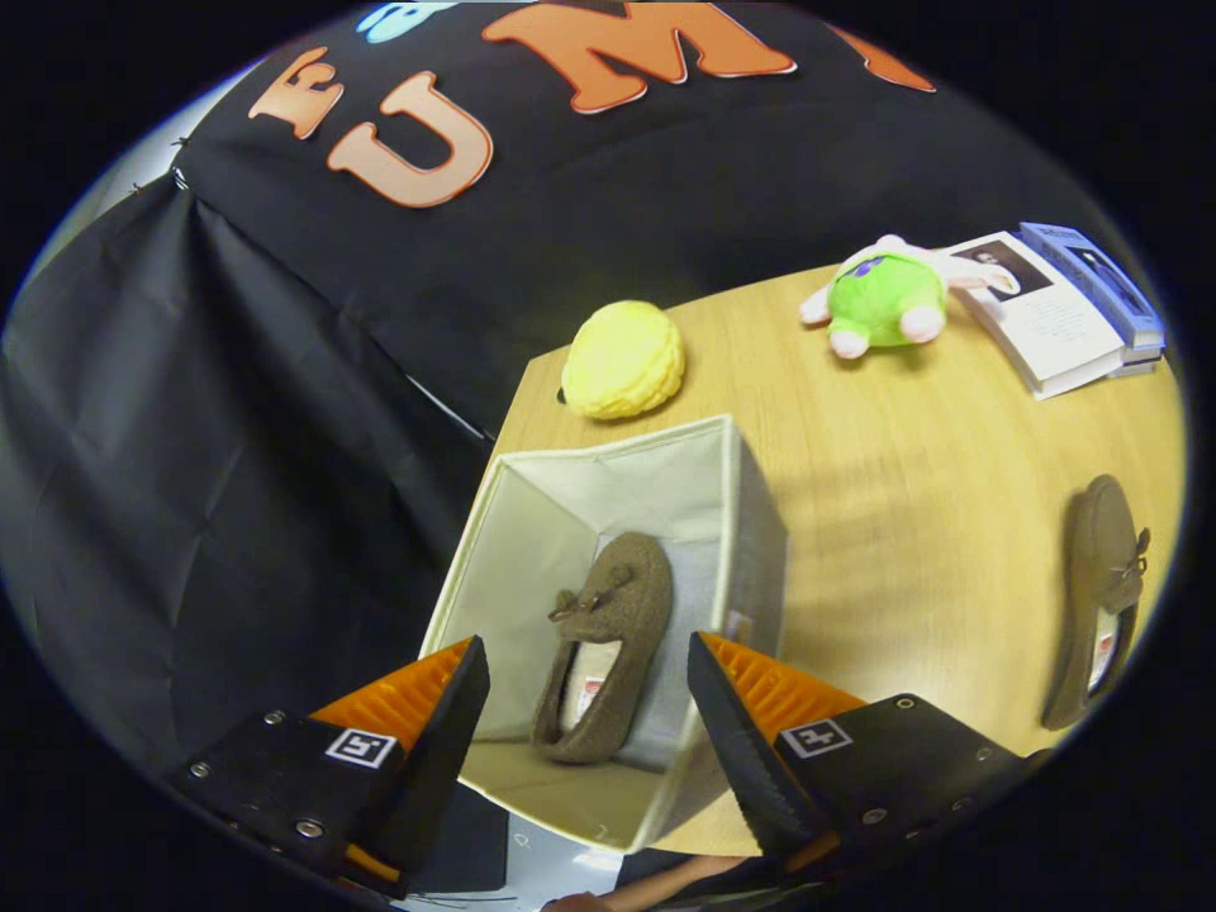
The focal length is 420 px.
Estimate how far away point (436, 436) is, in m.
0.917
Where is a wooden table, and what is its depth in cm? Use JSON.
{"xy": [902, 481], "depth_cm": 27.7}
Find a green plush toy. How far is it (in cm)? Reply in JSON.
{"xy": [884, 298], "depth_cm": 26.5}
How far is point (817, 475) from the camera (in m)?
0.335
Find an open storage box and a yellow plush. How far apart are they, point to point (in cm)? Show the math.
Open storage box: pixel (536, 531), depth ≈ 31.2 cm
Yellow plush: pixel (623, 362), depth ≈ 44.4 cm
Difference across the image ≈ 20.7 cm
Depth difference = 44.4 - 31.2 = 13.2 cm
Distance = √(difference across the image² + depth difference²) = √(20.7² + 13.2²) = 24.6 cm
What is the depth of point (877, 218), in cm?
37.4
